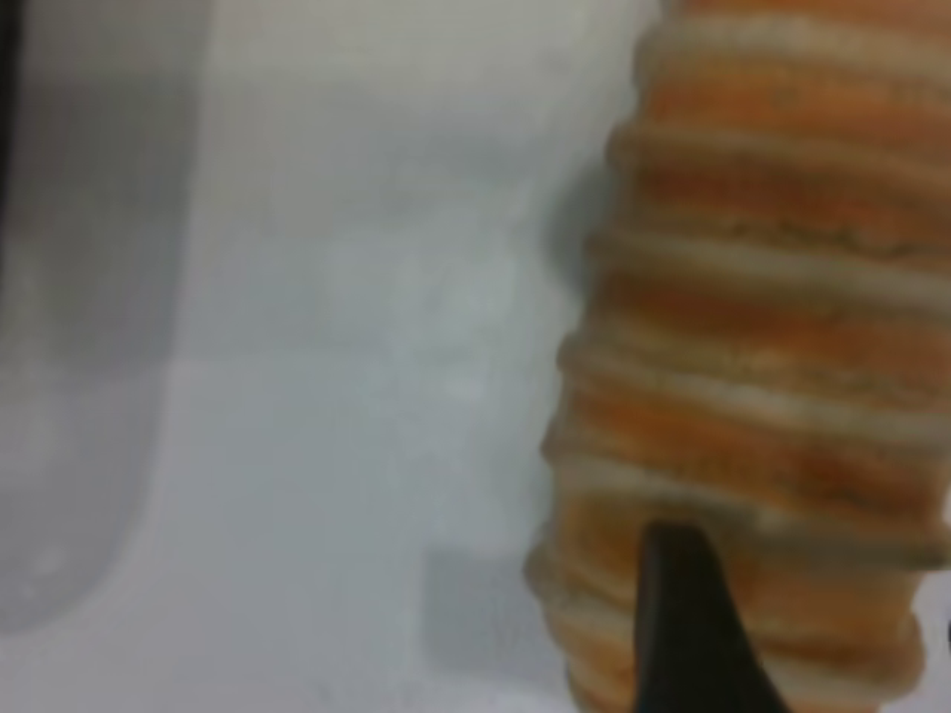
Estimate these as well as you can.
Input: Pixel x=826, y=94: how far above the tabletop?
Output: 1.6 inches.
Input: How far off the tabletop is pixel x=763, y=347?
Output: 1.6 inches.
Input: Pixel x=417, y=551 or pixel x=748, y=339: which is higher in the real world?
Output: Pixel x=748, y=339.
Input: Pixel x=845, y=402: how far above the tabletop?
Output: 1.7 inches.
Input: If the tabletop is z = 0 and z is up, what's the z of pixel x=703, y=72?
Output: 1.3 inches.
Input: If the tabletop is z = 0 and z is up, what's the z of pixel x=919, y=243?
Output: 1.7 inches.
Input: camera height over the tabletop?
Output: 6.5 inches.
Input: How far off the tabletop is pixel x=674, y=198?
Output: 1.4 inches.
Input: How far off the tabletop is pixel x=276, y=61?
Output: 0.0 inches.
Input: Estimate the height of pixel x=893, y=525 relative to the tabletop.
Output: 1.7 inches.
